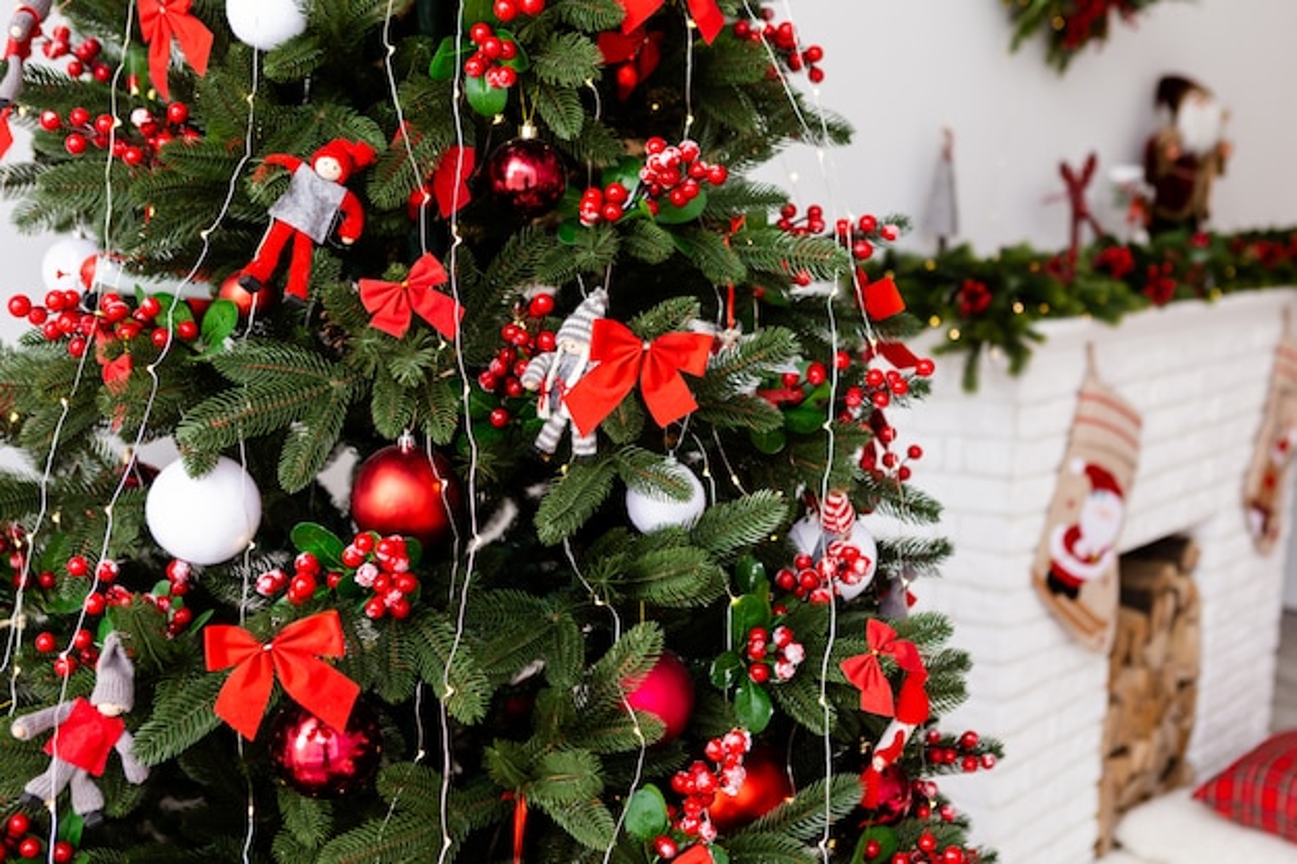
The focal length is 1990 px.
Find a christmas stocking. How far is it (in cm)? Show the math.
Pixel: (1088, 514)
Opposite edges: (1074, 635), (1092, 365)
Span in pixels = sqrt((1092 - 1074)^2 + (635 - 365)^2) = 271 px
Actual span ≈ 40.0 cm
Distance = focal length * actual span / span in pixels = 1990 * 40.0 / 271 = 293.7 cm
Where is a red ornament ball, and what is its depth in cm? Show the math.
Pixel: (326, 751)
Opposite edges: (270, 751), (382, 753)
Span in pixels = sqrt((382 - 270)^2 + (753 - 751)^2) = 112 px
Actual span ≈ 8.0 cm
Distance = focal length * actual span / span in pixels = 1990 * 8.0 / 112 = 142.1 cm
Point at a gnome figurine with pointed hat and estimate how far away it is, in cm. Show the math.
Pixel: (85, 738)
Opposite edges: (50, 809), (123, 647)
Span in pixels = sqrt((123 - 50)^2 + (809 - 647)^2) = 178 px
Actual span ≈ 12.6 cm
Distance = focal length * actual span / span in pixels = 1990 * 12.6 / 178 = 140.9 cm
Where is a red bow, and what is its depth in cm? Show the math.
Pixel: (282, 664)
Opposite edges: (208, 670), (359, 686)
Span in pixels = sqrt((359 - 208)^2 + (686 - 670)^2) = 152 px
Actual span ≈ 10.5 cm
Distance = focal length * actual span / span in pixels = 1990 * 10.5 / 152 = 137.5 cm
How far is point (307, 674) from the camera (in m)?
1.367
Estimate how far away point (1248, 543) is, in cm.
369.6
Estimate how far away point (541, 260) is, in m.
1.531
